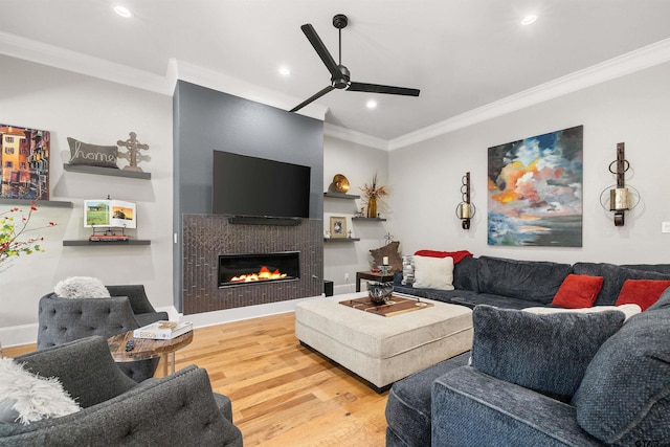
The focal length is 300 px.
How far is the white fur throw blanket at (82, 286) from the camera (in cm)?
203.9
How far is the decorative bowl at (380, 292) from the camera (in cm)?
286.9
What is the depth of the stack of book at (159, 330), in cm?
172.3
